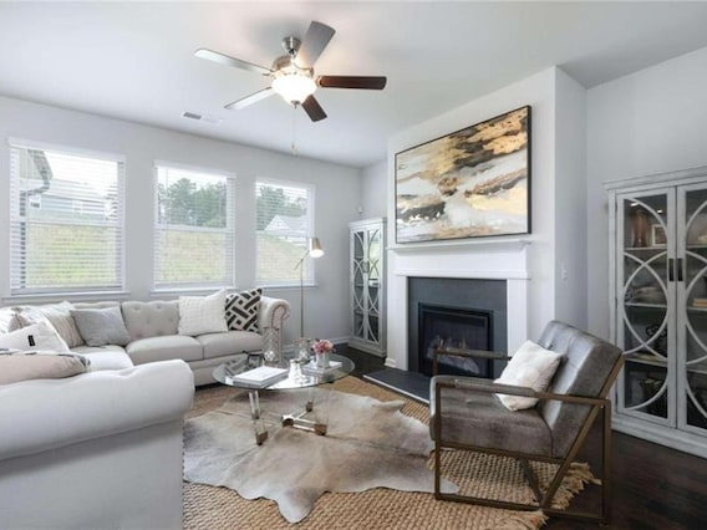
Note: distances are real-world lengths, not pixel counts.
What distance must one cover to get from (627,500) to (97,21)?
13.6ft

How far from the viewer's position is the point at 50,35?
2.38 m

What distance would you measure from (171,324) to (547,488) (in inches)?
138

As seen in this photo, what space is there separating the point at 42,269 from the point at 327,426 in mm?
3192

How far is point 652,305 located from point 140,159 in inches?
194

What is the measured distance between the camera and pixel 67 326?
10.1 feet

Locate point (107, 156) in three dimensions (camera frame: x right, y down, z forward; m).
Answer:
(-2.61, -1.16, 3.79)

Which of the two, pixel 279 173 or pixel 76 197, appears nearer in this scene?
pixel 76 197

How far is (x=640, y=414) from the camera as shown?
2604 millimetres

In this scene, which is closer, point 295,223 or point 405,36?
point 405,36

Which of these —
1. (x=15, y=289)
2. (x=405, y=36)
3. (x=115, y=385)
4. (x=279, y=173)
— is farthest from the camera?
(x=279, y=173)

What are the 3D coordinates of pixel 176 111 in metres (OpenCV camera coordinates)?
(-1.79, -1.55, 3.61)

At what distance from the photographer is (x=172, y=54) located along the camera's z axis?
2597 millimetres

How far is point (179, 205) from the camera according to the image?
427 centimetres

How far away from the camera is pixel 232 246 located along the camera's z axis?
4.61m

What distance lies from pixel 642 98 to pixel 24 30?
14.8ft

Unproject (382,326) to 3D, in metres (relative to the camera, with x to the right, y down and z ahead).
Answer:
(0.40, 0.84, 4.91)

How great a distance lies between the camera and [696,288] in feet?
7.92

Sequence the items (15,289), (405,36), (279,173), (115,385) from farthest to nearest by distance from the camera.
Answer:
(279,173) → (15,289) → (405,36) → (115,385)

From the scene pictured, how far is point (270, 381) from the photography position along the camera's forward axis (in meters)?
2.39

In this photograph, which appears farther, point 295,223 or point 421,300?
point 295,223

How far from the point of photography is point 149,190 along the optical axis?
159 inches

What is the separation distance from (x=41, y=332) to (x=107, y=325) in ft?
3.84
